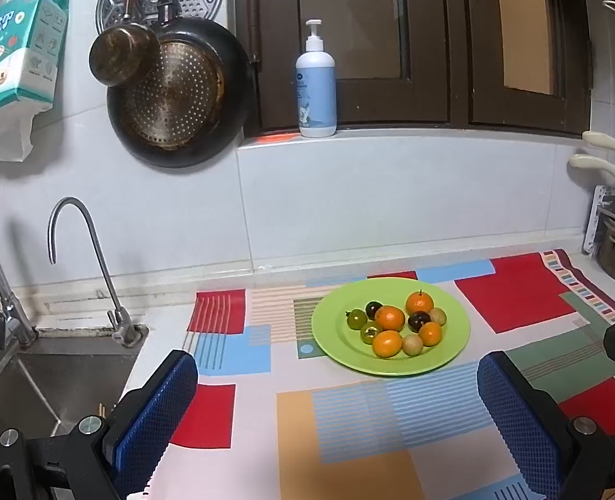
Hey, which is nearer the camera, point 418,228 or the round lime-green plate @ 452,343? the round lime-green plate @ 452,343
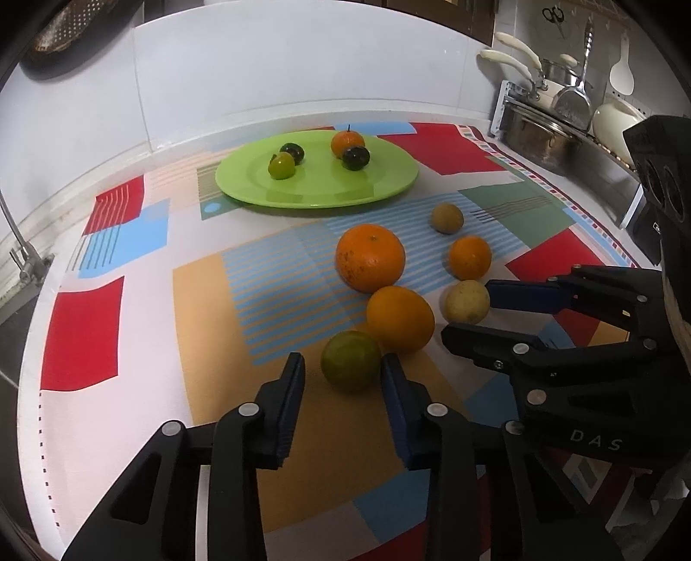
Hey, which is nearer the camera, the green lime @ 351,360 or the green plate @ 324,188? the green lime
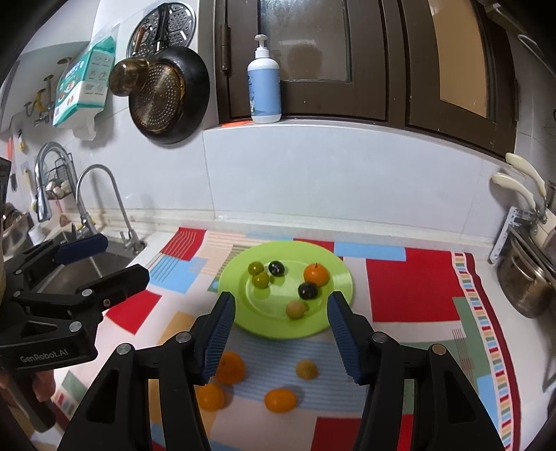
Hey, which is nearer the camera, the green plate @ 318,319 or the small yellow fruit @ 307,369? the small yellow fruit
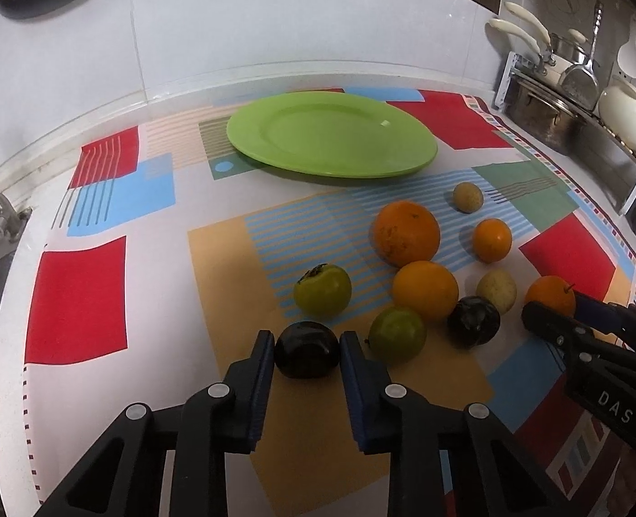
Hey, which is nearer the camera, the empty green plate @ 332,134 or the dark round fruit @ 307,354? the dark round fruit
